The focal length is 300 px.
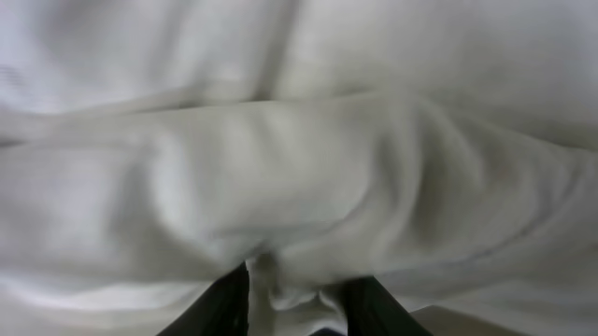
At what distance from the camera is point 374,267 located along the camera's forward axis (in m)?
0.10

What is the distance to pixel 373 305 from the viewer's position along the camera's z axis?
6.6 cm

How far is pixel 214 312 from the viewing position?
2.50 inches

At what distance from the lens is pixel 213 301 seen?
0.222ft
